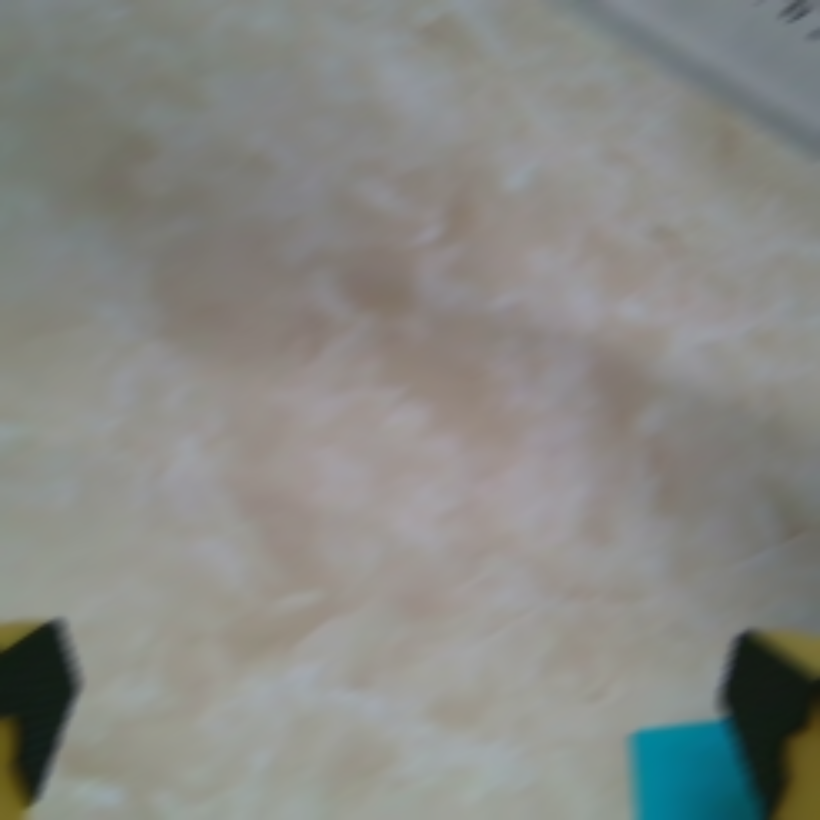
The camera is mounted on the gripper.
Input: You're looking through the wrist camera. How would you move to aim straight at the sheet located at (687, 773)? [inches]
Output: 5.1 inches to the right and 7.9 inches down
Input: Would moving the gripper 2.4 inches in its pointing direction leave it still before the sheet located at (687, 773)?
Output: yes
